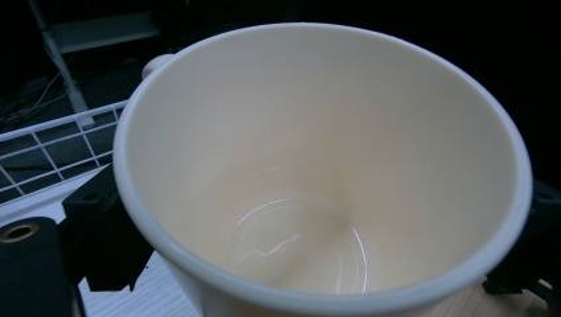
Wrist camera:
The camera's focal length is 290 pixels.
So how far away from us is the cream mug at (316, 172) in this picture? 15.7 centimetres
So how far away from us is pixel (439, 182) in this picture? 9.7 centimetres
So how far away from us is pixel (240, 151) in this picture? 13.7 centimetres
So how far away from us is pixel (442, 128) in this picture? 9.6 centimetres
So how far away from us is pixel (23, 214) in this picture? 19.8 centimetres
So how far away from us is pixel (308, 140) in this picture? 14.9 centimetres
